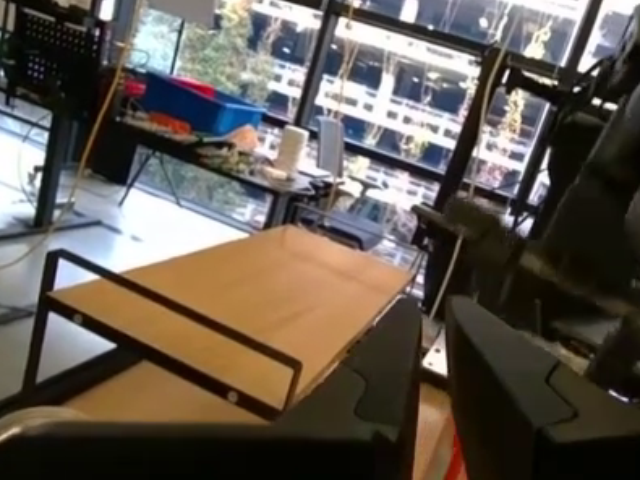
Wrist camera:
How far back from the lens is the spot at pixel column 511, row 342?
The depth is 7.8 cm.
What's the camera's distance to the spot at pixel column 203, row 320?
I'd estimate 35.8 cm.
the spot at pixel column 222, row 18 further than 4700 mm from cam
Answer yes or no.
No.
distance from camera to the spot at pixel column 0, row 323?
Somewhere near 211.7 cm.
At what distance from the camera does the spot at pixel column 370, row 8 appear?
About 335.6 cm from the camera.
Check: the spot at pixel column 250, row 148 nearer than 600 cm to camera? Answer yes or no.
Yes.
